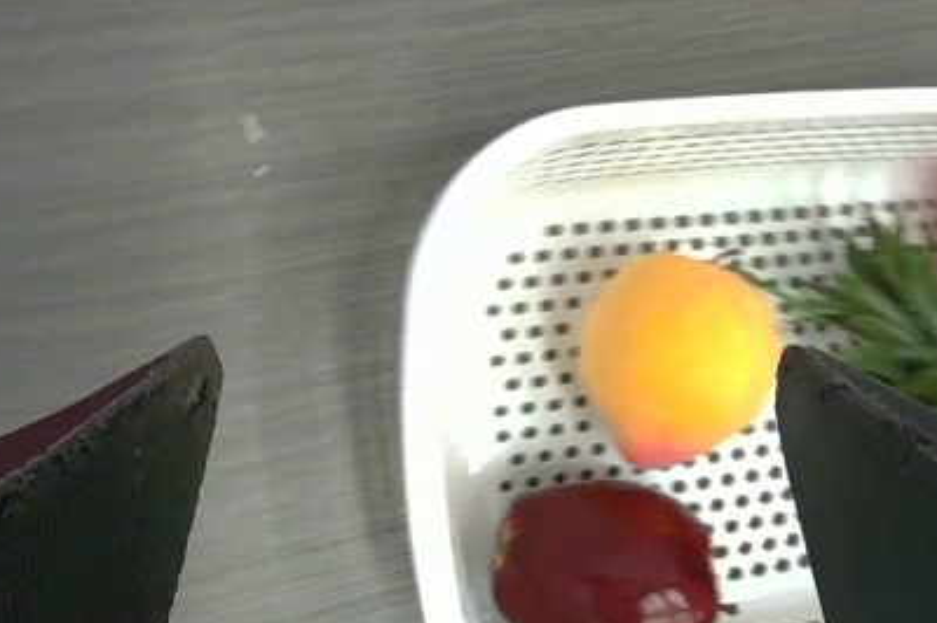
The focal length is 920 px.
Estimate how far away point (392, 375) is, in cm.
37.9
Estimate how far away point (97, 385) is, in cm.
35.1
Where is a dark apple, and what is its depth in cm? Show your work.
Position in the image: (607, 584)
Endpoints: (497, 563), (720, 604)
Span in pixels = √((720 - 497)² + (604 - 563)²) = 227 px
Real span ≈ 8.3 cm
Distance = focal length · real span / span in pixels = 920 · 8.3 / 227 = 33.6 cm
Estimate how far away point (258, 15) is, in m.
0.372
